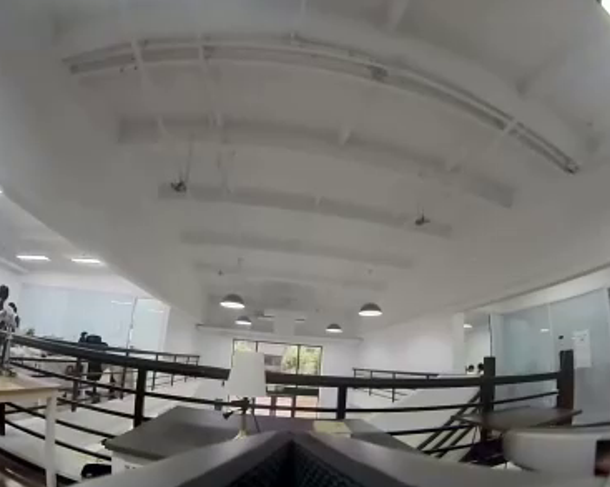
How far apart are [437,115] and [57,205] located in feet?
13.913

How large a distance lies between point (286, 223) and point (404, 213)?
2.186 metres

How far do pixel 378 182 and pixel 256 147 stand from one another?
1859 mm

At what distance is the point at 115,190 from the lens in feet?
10.093

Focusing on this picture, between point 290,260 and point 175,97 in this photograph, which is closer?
point 175,97

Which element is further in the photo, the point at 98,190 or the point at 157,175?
the point at 157,175

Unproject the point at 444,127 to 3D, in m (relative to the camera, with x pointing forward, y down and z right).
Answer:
(2.860, -1.439, 1.644)

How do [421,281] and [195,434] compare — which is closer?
[195,434]

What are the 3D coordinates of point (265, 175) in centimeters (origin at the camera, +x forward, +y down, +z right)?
(386.2, -104.8, -58.6)

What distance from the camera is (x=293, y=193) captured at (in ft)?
13.957

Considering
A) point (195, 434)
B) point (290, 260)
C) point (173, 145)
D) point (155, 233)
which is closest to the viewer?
point (195, 434)

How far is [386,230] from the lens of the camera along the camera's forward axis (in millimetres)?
4955

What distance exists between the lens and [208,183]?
3.944 meters

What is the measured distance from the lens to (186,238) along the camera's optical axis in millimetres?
5240

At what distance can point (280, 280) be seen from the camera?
6.469m

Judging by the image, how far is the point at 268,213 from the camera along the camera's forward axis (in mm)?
4683

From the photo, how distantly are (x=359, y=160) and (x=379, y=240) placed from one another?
94.76 inches

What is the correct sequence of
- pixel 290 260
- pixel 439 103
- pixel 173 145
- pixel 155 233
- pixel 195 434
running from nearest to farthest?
pixel 195 434 < pixel 439 103 < pixel 173 145 < pixel 155 233 < pixel 290 260

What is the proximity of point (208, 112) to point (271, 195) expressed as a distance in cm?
179.1

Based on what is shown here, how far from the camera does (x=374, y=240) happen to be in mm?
5289

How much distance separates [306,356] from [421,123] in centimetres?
719.1

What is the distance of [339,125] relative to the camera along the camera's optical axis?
3.009 metres

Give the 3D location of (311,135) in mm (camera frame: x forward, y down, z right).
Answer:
(3158, -1343, 96)
